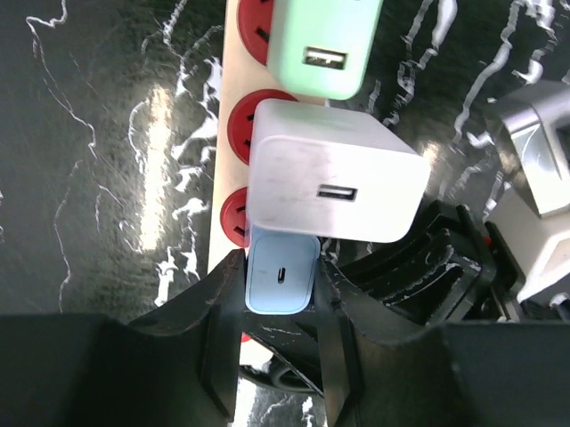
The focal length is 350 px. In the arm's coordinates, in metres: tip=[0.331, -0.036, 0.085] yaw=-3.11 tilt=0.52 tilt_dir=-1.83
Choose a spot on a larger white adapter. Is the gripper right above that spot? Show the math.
Larger white adapter: pixel (333, 175)
Spot straight below the gripper: (281, 261)
Error right in the picture ≈ 0.011 m
Error up in the picture ≈ 0.046 m
Picture right, in the arm's axes = (cos(yaw), sin(yaw)) = (cos(-3.11), sin(-3.11)) = (-1.000, -0.032)
Picture up, in the arm's axes = (-sin(yaw), cos(yaw)) = (0.032, -1.000)
Move = error right × picture right + error up × picture up = 0.011 × (-1.000, -0.032) + 0.046 × (0.032, -1.000) = (-0.010, -0.046) m
Target = tip + move = (0.331, -0.036) + (-0.010, -0.046) = (0.321, -0.082) m
Distance to move = √((-0.010)² + (-0.046)²) = 0.047 m
Lined up (within 0.02 m)? 0.047 ≥ 0.02, so no
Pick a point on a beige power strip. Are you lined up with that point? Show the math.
Beige power strip: pixel (244, 76)
Spot straight below the gripper: (281, 261)
Error right in the picture ≈ -0.012 m
Error up in the picture ≈ 0.074 m
Picture right, in the arm's axes = (cos(yaw), sin(yaw)) = (cos(-3.11), sin(-3.11)) = (-1.000, -0.032)
Picture up, in the arm's axes = (-sin(yaw), cos(yaw)) = (0.032, -1.000)
Move = error right × picture right + error up × picture up = -0.012 × (-1.000, -0.032) + 0.074 × (0.032, -1.000) = (0.014, -0.074) m
Target = tip + move = (0.331, -0.036) + (0.014, -0.074) = (0.345, -0.110) m
Distance to move = √(0.014² + (-0.074)²) = 0.075 m
Lined up (within 0.02 m)? 0.075 ≥ 0.02, so no
